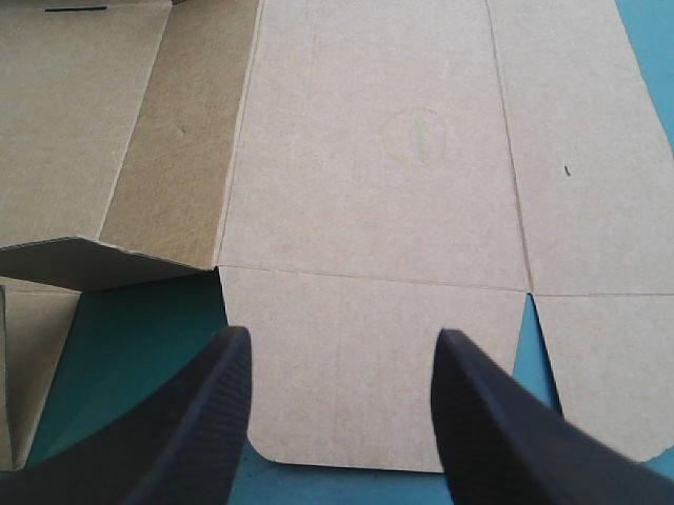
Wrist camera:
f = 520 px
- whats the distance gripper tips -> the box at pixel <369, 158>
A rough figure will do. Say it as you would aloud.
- Twenty-four centimetres.
